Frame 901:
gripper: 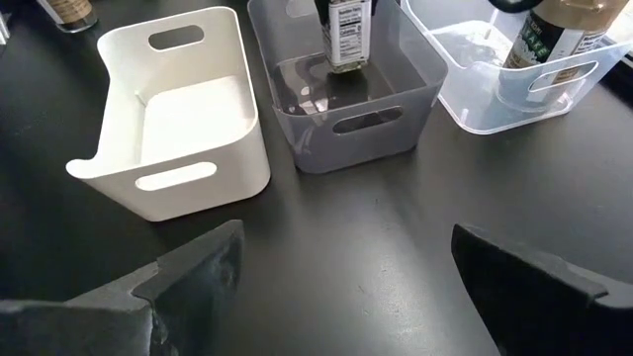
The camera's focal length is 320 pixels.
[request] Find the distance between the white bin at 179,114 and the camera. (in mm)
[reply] 361 millimeters
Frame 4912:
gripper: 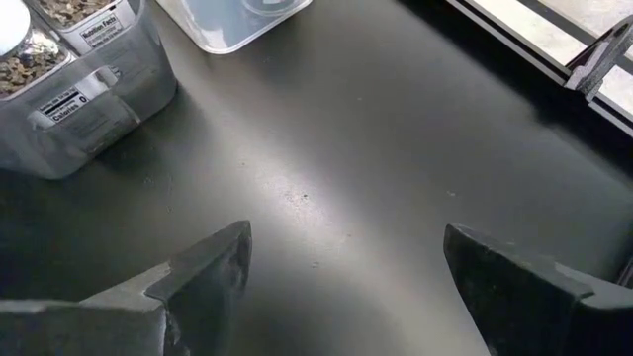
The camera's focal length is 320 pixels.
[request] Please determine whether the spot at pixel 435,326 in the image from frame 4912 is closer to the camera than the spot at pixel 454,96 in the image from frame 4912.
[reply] Yes
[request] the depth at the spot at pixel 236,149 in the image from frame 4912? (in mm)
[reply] 257 millimeters
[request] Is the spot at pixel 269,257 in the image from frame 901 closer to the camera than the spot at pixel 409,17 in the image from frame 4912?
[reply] Yes
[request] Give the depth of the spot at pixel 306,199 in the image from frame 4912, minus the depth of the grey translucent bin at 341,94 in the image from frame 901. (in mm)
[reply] -112 millimeters
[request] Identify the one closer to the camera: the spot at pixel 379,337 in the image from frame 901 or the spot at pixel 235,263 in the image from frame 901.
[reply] The spot at pixel 235,263 in the image from frame 901
